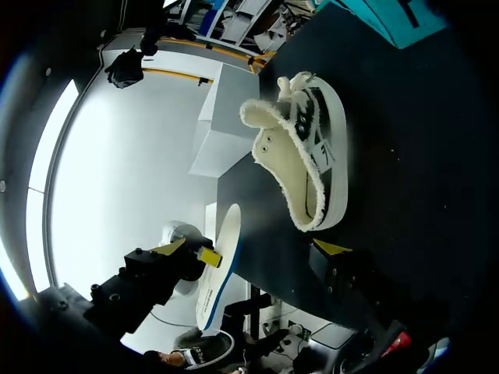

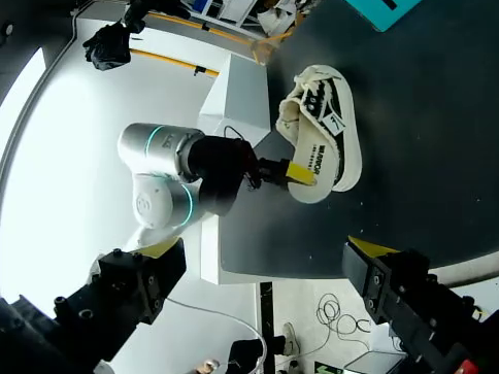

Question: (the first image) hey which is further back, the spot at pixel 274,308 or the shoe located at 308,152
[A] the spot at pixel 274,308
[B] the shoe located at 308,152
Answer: A

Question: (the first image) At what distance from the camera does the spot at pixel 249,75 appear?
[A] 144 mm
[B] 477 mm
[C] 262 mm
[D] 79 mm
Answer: B

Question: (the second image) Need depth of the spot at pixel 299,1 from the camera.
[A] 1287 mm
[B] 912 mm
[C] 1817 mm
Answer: A

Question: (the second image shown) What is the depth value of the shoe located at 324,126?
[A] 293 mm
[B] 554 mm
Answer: A

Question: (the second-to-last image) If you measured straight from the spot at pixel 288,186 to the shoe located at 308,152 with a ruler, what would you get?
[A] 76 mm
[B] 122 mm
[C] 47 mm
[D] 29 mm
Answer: A

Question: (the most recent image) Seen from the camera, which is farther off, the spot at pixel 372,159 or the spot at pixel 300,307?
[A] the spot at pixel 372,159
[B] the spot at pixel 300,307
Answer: B

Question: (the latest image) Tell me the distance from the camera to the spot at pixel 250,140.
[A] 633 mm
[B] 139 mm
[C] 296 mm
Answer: A

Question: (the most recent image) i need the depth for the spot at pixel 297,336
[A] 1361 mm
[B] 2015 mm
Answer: A

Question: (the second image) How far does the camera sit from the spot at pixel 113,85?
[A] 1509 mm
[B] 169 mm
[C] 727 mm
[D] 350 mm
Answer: A

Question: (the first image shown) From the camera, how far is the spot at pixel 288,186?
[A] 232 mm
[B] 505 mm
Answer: A

